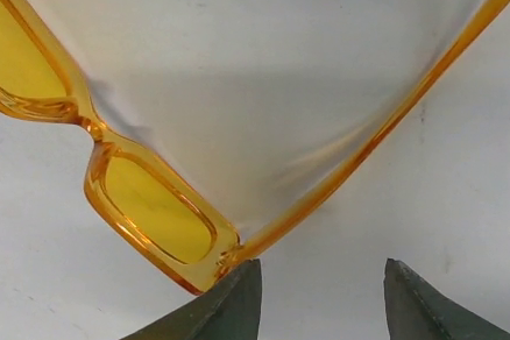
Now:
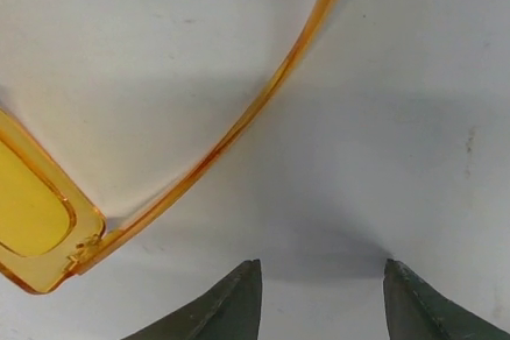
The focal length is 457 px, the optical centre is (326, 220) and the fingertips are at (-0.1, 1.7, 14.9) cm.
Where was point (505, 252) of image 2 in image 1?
[452, 210]
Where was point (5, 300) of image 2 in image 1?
[12, 258]
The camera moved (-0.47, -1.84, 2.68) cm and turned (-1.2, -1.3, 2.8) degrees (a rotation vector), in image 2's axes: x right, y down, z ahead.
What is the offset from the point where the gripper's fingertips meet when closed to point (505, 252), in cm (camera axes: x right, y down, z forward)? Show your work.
Match in image 1: (452, 210)
Lens distortion: small
With the camera's turn undone = (452, 210) rotated by (1.2, 1.3, -2.8) degrees = (462, 194)
Disparity in y = 194 − 252 = -58 px
Pixels from centre = 194 − 220 = -26 px
Depth = (focal length × move down − pixels from centre × move ahead) / disparity = (457 × (-1.84) − (-26) × 2.68) / (-58) = (-840.88 − (-69.68)) / (-58) = -771.2 / (-58) = 13.3 cm
Right of the camera = (x − centre x) × depth / focal length = (505 − 326) × 13.3 / 457 = 5.2 cm
Down from the camera = (y − centre y) × depth / focal length = (252 − 220) × 13.3 / 457 = 0.9 cm
Offset = (right, down, depth) − fingertips = (5.2, 0.9, 13.3) − (-0.1, 1.7, 14.9) = (5.3, -0.8, -1.6) cm
Between the fingers? no
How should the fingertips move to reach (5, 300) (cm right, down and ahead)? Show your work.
Match in image 1: (12, 258)
Lens distortion: small
With the camera's turn undone = (12, 258) rotated by (1.2, 1.3, -2.8) degrees = (30, 263)
Disparity in y = 263 − 300 = -37 px
Pixels from centre = 263 − 220 = 43 px
Depth = (focal length × move down − pixels from centre × move ahead) / disparity = (457 × (-1.84) − 43 × 2.68) / (-37) = (-840.88 − 115.24) / (-37) = -956.12 / (-37) = 25.8 cm
Right of the camera ≈ -18.4 cm
Down from the camera ≈ 4.6 cm
Offset = (right, down, depth) − fingertips = (-18.4, 4.6, 25.8) − (-0.1, 1.7, 14.9) = (-18.3, 2.9, 10.9) cm
Between the fingers? no
